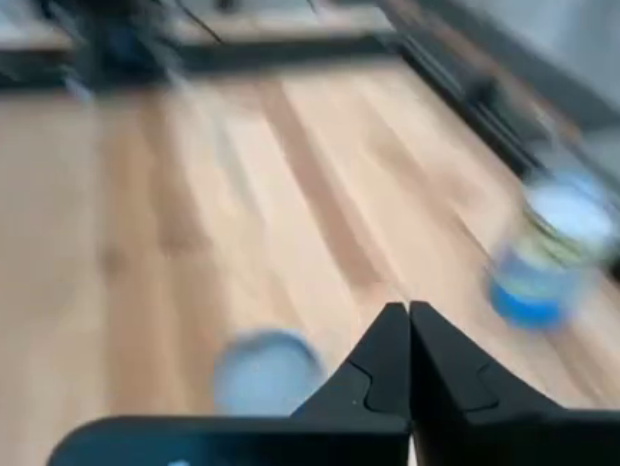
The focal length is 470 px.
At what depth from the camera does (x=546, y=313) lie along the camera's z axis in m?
0.326

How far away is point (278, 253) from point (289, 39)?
39.4 centimetres

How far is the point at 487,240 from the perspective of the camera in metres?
0.407

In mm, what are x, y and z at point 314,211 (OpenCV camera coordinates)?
(5, -19, 429)

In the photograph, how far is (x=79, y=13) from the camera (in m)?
0.533

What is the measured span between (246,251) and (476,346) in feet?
1.063

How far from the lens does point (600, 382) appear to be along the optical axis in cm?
30.5

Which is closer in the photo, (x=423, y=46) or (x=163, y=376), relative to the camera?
(x=163, y=376)

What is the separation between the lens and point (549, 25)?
3051mm

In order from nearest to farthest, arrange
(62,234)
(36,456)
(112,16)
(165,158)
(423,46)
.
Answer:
1. (36,456)
2. (62,234)
3. (165,158)
4. (112,16)
5. (423,46)

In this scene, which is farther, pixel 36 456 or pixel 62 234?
pixel 62 234

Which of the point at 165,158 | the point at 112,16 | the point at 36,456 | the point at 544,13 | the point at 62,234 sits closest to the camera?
the point at 36,456

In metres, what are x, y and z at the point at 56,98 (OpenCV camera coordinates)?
(-0.279, -0.149, 0.549)

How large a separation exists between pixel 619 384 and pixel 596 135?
2.201 meters

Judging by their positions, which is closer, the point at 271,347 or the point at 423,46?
the point at 271,347

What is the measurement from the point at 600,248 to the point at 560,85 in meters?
2.608

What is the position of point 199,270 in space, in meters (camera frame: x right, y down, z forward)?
(-0.085, 0.030, 0.375)

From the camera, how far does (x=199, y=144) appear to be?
0.498 meters

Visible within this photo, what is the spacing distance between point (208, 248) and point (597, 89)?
274.5 cm

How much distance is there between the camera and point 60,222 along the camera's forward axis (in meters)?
0.410

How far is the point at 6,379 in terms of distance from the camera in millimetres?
309

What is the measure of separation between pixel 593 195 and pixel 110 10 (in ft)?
1.686

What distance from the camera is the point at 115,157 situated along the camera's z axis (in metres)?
0.477
